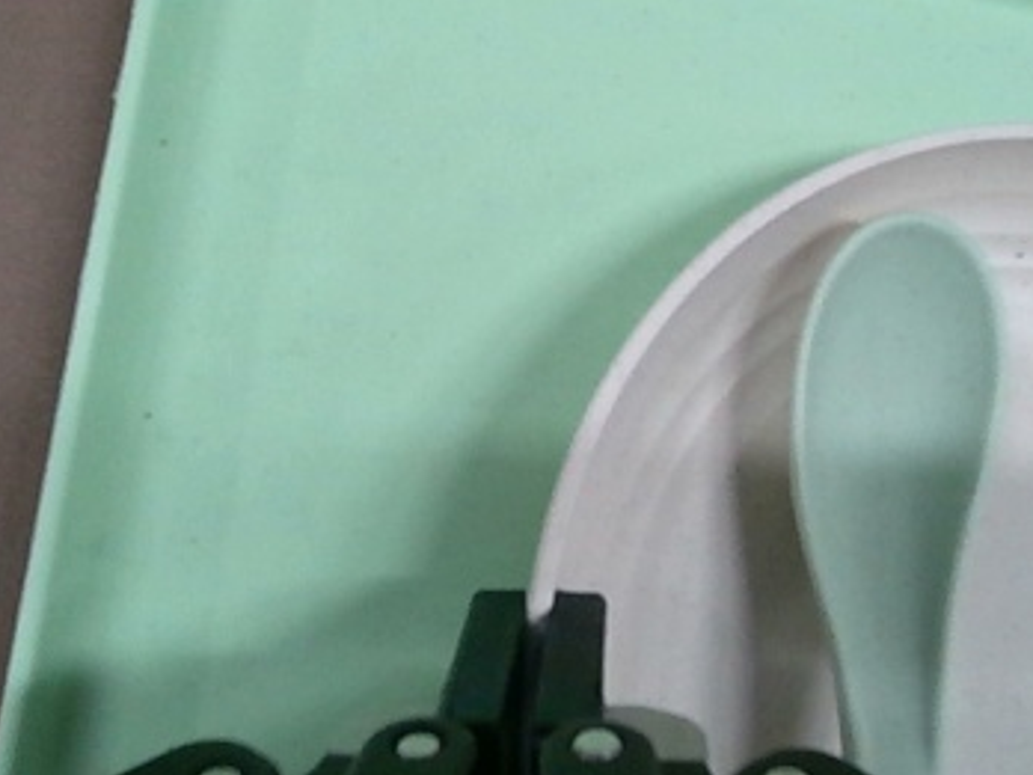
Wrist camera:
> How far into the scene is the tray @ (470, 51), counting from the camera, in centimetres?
18.7 cm from the camera.
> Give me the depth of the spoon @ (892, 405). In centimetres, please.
18.0 cm.
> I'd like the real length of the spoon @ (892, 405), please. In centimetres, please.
Approximately 8.1 cm.
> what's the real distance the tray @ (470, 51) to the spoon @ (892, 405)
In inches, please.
The distance is about 3.5 in.
